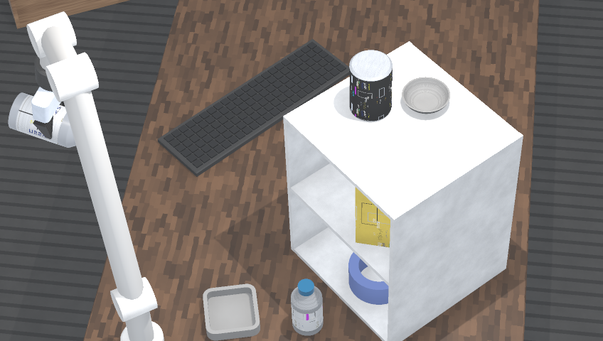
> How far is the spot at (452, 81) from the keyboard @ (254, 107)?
About 0.60 m
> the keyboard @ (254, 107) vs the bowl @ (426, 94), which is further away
The keyboard
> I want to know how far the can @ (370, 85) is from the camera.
About 2.44 m
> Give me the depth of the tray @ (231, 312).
About 2.73 m
